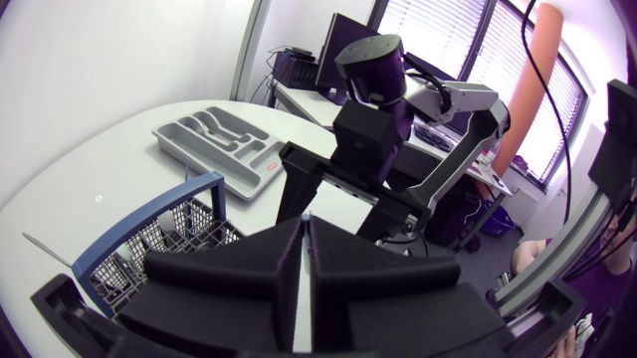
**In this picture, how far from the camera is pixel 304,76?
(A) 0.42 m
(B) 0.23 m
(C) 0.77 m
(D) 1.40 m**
(D) 1.40 m

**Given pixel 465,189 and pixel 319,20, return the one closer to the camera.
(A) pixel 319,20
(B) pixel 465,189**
(B) pixel 465,189

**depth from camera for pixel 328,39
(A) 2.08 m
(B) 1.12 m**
(B) 1.12 m

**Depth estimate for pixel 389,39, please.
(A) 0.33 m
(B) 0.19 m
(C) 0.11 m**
(B) 0.19 m

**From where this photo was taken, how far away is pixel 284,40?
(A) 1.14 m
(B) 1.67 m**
(B) 1.67 m

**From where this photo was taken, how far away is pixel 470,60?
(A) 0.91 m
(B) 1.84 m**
(B) 1.84 m

